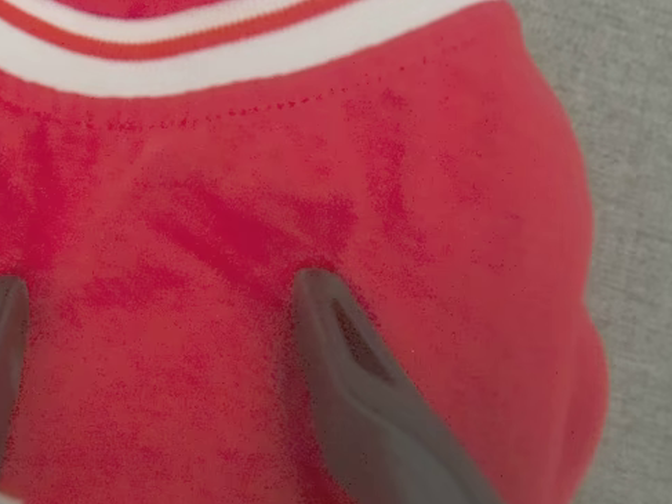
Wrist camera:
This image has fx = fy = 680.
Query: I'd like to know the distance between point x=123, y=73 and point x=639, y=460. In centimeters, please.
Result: 12.8
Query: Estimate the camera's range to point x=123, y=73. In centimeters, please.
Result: 10.9
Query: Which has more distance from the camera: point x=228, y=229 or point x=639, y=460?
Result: point x=639, y=460
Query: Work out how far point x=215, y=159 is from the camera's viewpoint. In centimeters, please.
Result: 11.1
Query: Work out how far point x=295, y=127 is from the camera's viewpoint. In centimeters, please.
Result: 11.3
